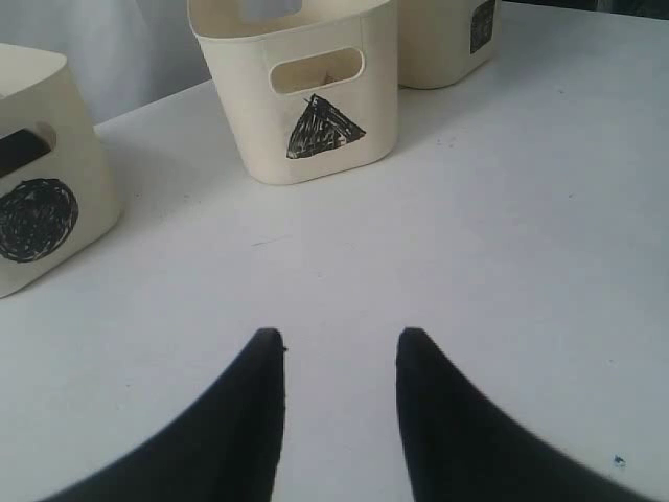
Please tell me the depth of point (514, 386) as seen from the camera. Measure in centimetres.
28.1
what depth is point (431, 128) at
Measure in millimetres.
548
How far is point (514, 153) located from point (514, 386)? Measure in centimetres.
26.0
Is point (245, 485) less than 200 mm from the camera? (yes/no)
Yes
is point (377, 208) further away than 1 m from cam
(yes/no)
No
